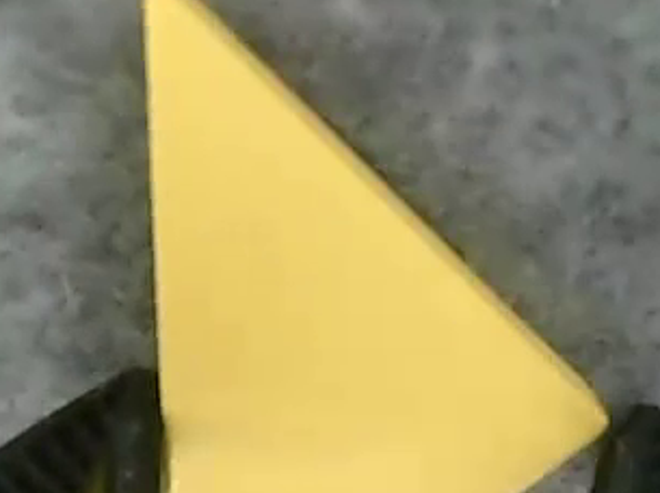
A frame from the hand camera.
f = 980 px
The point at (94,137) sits 0.102 m from the camera.
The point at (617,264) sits 0.111 m from the camera.
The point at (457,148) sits 0.104 m from the camera.
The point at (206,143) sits 0.099 m from the camera.
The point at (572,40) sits 0.100 m from the camera.
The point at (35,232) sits 0.106 m from the camera.
